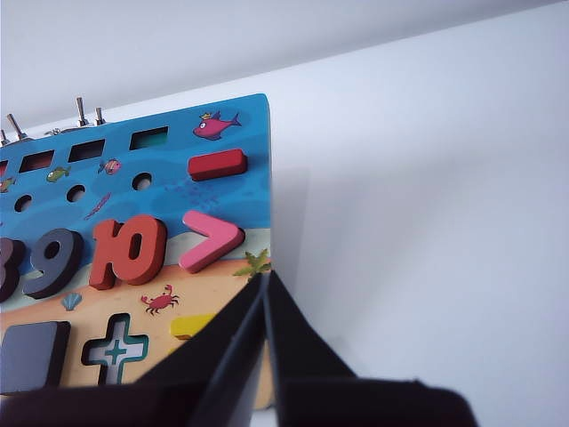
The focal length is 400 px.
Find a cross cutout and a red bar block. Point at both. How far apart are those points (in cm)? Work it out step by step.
Cross cutout: at (109, 351), depth ≈ 19.9 cm
Red bar block: at (224, 164), depth ≈ 22.2 cm
Gap in the image plane ≈ 10.8 cm
Depth gap = 22.2 - 19.9 = 2.3 cm
Straight-line distance = sqrt(gap in the image plane^2 + depth gap^2) = sqrt(10.8^2 + 2.3^2) = 11.0 cm
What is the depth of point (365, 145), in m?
0.323
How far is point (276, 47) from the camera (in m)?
0.522
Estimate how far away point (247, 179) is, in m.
0.223
